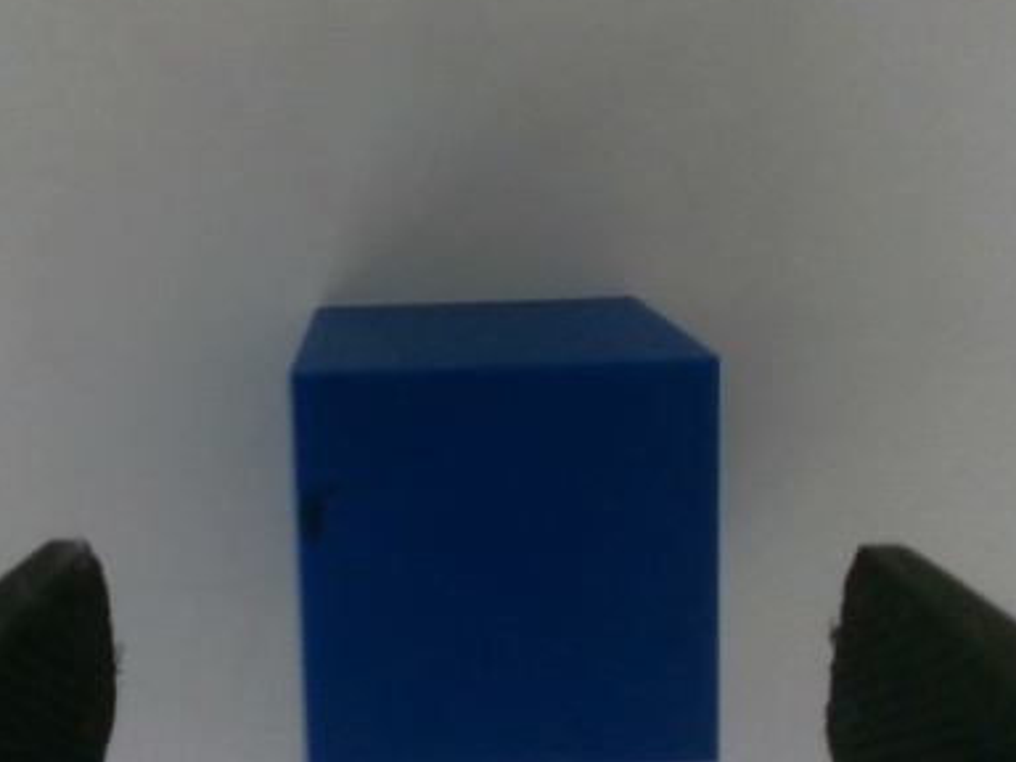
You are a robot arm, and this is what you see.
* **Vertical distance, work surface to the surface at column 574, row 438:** 5.1 cm
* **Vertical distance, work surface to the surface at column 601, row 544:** 5.1 cm
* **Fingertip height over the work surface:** 7.4 cm
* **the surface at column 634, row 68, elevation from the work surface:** 0.0 cm
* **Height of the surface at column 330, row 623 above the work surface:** 5.0 cm
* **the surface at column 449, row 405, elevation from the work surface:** 5.1 cm
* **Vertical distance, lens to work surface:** 18.6 cm
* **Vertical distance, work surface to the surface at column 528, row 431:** 5.1 cm
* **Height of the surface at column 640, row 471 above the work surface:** 5.1 cm
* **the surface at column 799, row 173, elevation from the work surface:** 0.0 cm
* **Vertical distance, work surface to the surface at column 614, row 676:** 5.2 cm
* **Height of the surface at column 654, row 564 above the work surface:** 5.1 cm
